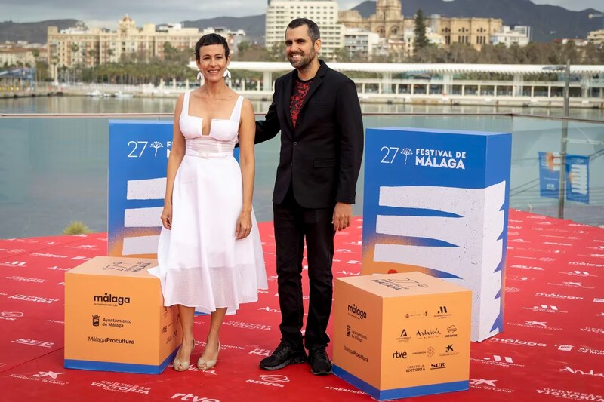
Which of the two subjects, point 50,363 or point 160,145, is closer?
point 50,363

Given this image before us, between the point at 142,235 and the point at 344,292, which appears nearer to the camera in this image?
the point at 344,292

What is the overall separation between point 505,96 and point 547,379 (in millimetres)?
68301

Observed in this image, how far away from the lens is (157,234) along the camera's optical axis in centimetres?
375

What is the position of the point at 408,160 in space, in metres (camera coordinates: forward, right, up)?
(3.43, 0.47, 0.18)

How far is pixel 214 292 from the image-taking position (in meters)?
2.81

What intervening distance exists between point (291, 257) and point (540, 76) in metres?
72.8

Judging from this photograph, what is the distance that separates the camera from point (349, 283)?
2.73 meters

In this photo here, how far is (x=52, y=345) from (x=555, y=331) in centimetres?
216

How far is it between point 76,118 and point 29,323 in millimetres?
3009

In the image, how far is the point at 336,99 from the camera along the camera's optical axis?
8.93ft

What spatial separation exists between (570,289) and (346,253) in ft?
5.19

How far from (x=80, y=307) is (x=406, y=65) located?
66183mm

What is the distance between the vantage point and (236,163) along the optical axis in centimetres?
284

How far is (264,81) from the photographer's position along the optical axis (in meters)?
63.0

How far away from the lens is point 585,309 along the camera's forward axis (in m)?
3.88

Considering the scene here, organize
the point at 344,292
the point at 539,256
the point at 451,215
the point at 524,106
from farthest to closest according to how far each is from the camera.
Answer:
the point at 524,106 → the point at 539,256 → the point at 451,215 → the point at 344,292

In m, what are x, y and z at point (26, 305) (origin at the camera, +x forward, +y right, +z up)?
(3.74, -1.32, -0.50)

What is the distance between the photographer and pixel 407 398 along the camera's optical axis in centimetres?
259

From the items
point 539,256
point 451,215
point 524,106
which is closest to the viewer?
point 451,215

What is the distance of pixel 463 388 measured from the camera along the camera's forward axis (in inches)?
106

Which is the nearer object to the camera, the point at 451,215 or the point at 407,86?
the point at 451,215

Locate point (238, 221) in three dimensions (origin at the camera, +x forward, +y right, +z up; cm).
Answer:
(281, -23, -7)
